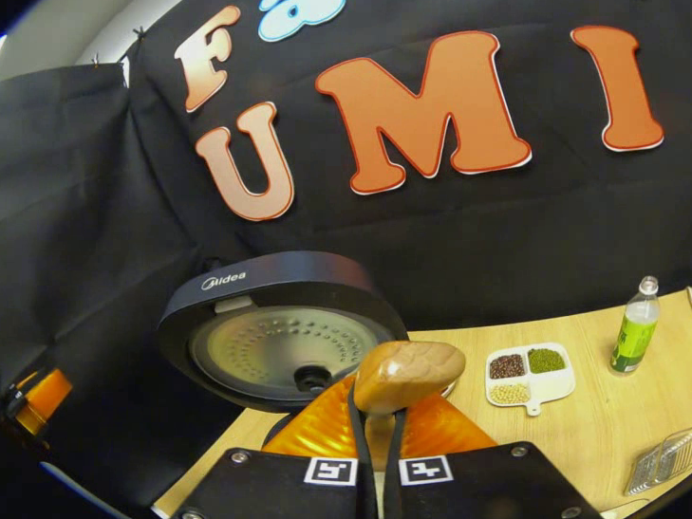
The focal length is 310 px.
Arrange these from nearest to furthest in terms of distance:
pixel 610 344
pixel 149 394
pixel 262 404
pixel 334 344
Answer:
1. pixel 334 344
2. pixel 262 404
3. pixel 610 344
4. pixel 149 394

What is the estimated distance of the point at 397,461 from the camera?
72 mm

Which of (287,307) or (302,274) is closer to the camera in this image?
(302,274)

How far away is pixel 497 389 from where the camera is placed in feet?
1.409

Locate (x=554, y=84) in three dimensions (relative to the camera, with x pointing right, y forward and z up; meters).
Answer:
(0.373, 0.357, 0.355)

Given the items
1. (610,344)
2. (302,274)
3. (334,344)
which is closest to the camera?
(302,274)

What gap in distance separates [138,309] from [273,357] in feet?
2.537

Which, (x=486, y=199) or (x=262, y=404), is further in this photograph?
(x=486, y=199)

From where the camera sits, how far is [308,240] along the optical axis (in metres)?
0.783

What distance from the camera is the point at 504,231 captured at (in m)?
0.546

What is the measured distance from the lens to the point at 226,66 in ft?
2.051

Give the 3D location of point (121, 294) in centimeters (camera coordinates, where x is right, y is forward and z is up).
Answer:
(-68.4, 72.1, -13.3)

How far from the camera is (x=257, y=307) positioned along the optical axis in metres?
0.184

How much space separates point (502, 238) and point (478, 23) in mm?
502

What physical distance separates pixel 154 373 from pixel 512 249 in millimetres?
1057

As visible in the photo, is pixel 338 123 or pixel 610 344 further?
pixel 338 123

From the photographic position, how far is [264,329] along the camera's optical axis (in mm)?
221

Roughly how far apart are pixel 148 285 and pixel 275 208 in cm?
51.2

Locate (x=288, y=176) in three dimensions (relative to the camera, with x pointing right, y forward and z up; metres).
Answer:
(-0.148, 0.719, 0.232)

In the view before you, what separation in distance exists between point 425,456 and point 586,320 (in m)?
0.648

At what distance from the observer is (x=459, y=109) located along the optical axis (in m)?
0.464

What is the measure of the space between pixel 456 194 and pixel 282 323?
0.475 metres

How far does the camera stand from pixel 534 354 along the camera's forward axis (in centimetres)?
46.8
